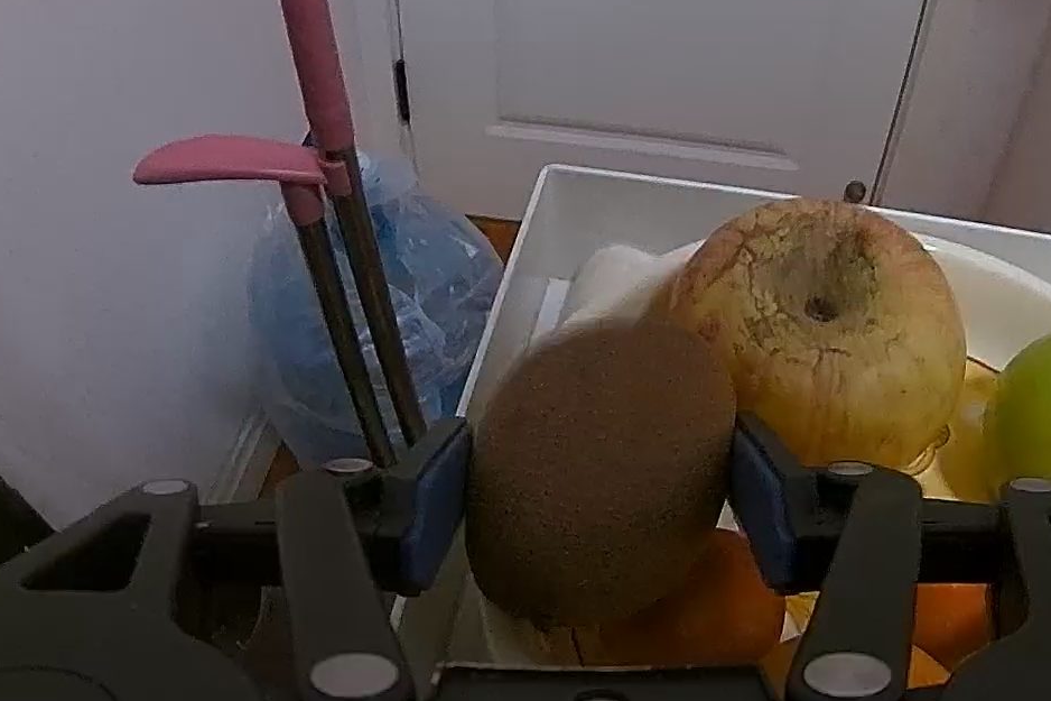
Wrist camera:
(1) Swiping on a touchscreen showing this image from the kiwi straight over to the large brownish fruit near (827, 310), would the swipe go left or right?
Solution: Right.
(2) A person faces the camera. To push the kiwi toward the large brownish fruit near (827, 310), which way should they slide it, their right or left?
Solution: Left.
